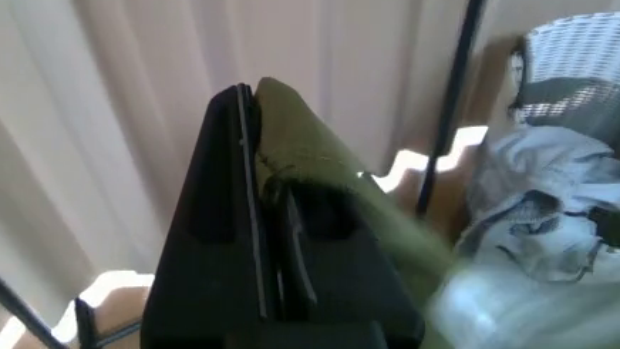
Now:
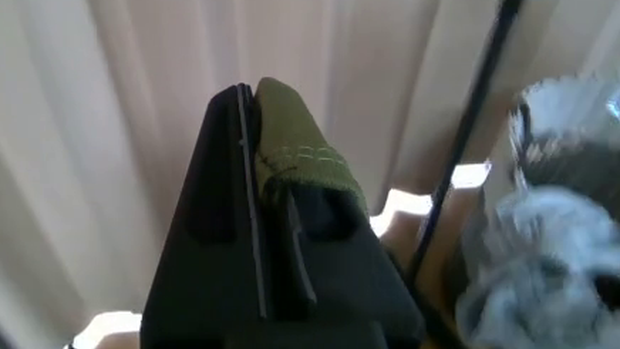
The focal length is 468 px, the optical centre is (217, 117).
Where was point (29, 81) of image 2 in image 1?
[7, 28]
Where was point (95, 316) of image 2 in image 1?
[101, 274]
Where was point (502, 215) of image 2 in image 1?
[497, 155]
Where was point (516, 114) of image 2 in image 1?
[516, 53]
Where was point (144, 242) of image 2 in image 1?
[136, 194]
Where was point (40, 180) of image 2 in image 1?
[31, 132]
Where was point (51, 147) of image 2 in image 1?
[38, 97]
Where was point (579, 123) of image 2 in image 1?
[597, 68]
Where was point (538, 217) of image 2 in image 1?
[534, 154]
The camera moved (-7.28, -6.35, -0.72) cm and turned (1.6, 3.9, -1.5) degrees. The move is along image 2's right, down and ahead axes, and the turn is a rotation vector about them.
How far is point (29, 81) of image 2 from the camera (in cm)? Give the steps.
In image 1: (7, 28)
Lens distortion: small
Corrected for the turn = (7, 28) rotated by (-1.6, -3.9, 1.5) degrees = (-29, 33)
Shift in x = -29 - 29 = -58 px
Pixels from centre = -29 - 217 = -246 px
Depth = (focal length · move right - pixels from centre · move ahead) / shift = (468 · (-7.28) - (-246) · (-0.72)) / (-58) = (-3407.04 - 177.12) / (-58) = -3584.16 / (-58) = 61.8 cm
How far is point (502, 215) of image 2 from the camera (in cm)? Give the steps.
In image 1: (497, 155)
Lens distortion: small
Corrected for the turn = (497, 155) rotated by (-1.6, -3.9, 1.5) degrees = (455, 173)
Shift in x = 455 - 502 = -47 px
Pixels from centre = 455 - 217 = 238 px
Depth = (focal length · move right - pixels from centre · move ahead) / shift = (468 · (-7.28) - 238 · (-0.72)) / (-47) = (-3407.04 - (-171.36)) / (-47) = -3235.68 / (-47) = 68.8 cm
